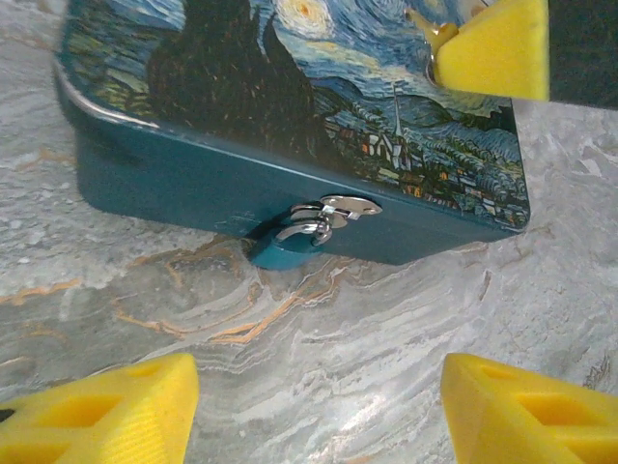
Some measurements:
[request] which one is more distant the spot at pixel 333,41 or the spot at pixel 75,23
[reply] spot at pixel 333,41
[request] Could you estimate how far the spot at pixel 70,289 is from the camera? Give it in centimetres. Round it.
[reply] 14
[request] How far back is the spot at pixel 237,432 relative to the spot at pixel 300,78, as seen by the camera? Give it in centimetres. Round it.
[reply] 3
[request] Estimate depth: the spot at pixel 246,345. Give it in centimetres. Round it.
[reply] 16
[request] depth from camera for the spot at pixel 80,292
Give it in centimetres. Round it.
[reply] 14
[request] Not the pixel distance, the real one: how far is the spot at pixel 300,78 from the spot at pixel 80,292? Give it in centimetres. Round it.
[reply] 11
[request] How far off is the spot at pixel 75,23 from the spot at pixel 246,345? Give it in centimetres. Round it.
[reply] 12
